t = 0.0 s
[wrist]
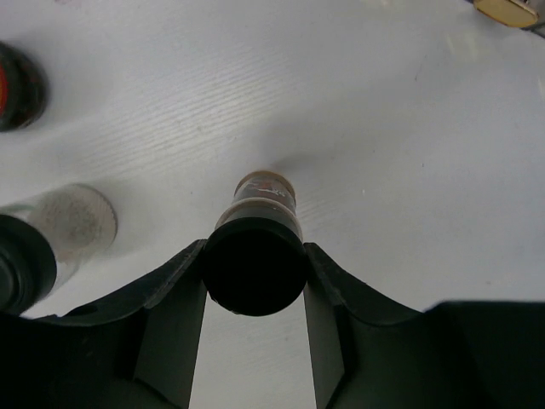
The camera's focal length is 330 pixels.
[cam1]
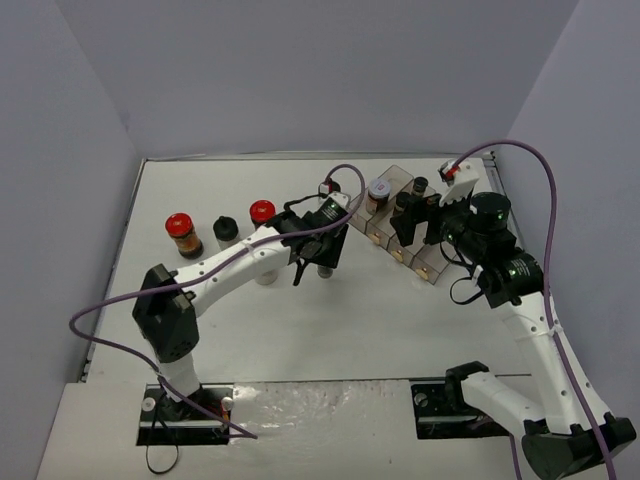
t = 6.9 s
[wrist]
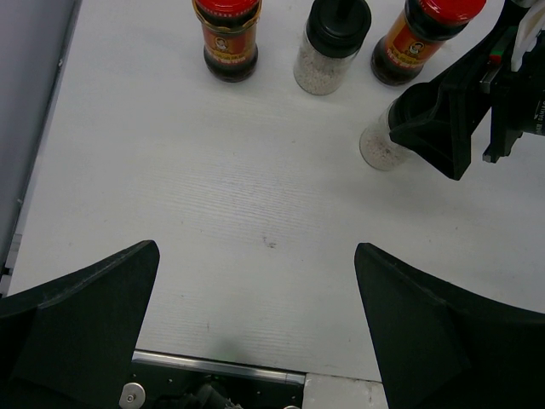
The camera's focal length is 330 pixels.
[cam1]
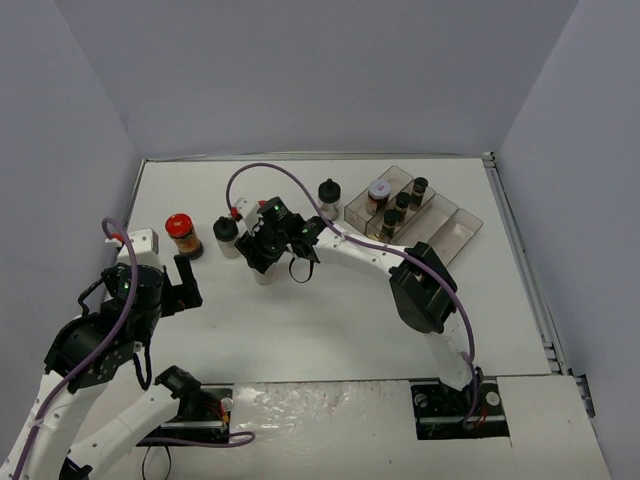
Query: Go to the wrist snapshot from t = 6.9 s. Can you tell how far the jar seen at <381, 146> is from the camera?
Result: 360mm
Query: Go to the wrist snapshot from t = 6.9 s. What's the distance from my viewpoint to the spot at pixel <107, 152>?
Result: 393mm
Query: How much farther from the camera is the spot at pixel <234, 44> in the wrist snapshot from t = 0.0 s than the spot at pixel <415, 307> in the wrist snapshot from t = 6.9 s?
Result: 160mm
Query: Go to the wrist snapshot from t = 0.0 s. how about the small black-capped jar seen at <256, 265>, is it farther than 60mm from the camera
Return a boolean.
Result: true
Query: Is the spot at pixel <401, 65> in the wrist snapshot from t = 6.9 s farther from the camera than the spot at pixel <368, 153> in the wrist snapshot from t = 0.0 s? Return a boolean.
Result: true
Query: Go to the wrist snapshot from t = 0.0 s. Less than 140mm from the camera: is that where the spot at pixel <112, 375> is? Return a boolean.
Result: true
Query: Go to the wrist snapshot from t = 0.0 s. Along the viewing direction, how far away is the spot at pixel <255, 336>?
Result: 312mm
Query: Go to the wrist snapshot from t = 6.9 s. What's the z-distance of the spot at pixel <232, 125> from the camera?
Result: 407mm
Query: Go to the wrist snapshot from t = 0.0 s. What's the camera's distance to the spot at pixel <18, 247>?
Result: 178mm
